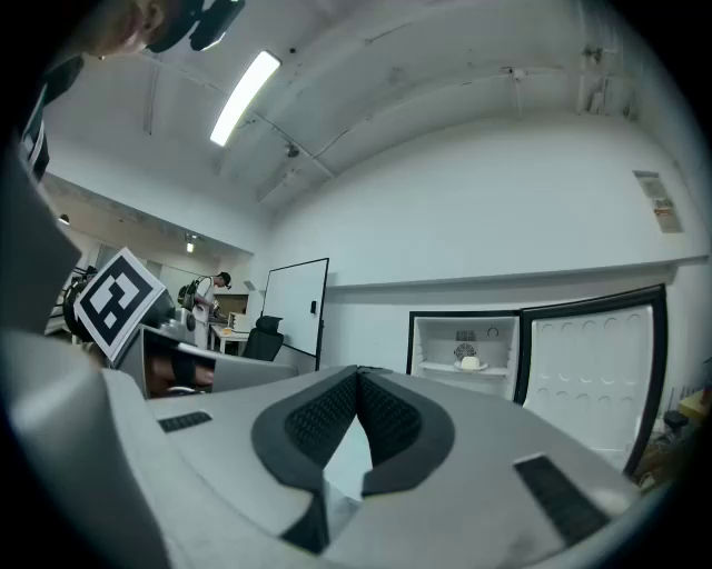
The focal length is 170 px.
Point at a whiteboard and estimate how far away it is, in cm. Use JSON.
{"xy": [295, 287], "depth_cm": 170.7}
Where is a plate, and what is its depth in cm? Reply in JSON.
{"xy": [458, 365], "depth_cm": 53.6}
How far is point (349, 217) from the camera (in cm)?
168.3
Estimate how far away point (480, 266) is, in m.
0.89
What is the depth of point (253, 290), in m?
2.73
